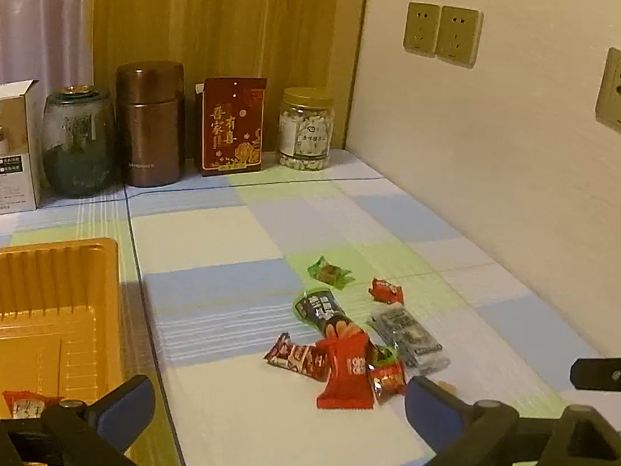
Question: Can I get the width of the yellow-lidded jar at (306,115)?
Answer: Around 96 mm across.

